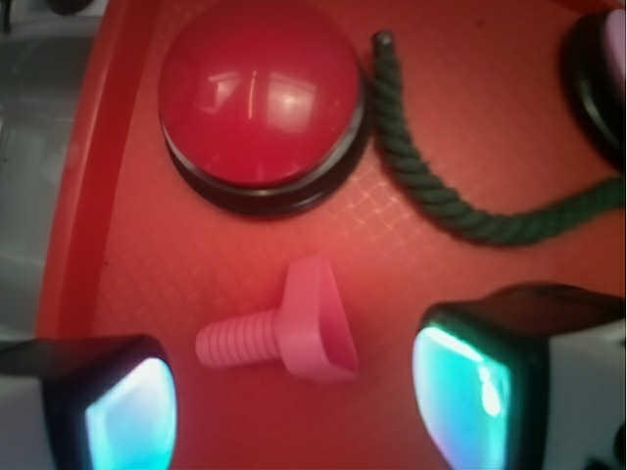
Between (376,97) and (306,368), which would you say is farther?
(376,97)

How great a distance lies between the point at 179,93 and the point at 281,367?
0.11 metres

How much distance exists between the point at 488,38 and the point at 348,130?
0.09m

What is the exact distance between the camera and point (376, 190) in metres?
0.13

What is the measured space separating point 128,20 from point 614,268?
23.7 cm

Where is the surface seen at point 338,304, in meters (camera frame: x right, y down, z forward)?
(0.016, 0.025, 0.127)

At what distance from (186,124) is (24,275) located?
12.9 cm

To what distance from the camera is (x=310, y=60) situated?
10.1cm

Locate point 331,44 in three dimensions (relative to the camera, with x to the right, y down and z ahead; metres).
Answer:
(0.011, -0.064, 0.103)

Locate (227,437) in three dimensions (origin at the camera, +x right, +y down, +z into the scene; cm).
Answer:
(-2.9, 8.2, 13.1)

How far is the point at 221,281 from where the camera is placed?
0.14m

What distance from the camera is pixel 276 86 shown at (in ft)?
0.33

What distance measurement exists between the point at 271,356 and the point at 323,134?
7.9 centimetres

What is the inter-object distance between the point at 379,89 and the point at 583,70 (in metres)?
0.09

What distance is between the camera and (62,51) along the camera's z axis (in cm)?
15.5

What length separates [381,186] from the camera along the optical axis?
0.13 metres

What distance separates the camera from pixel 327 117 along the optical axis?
0.340 ft

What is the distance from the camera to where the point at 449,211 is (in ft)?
0.40

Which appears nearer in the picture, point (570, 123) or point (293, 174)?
point (293, 174)

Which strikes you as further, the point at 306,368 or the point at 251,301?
the point at 251,301

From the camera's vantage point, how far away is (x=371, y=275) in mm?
131
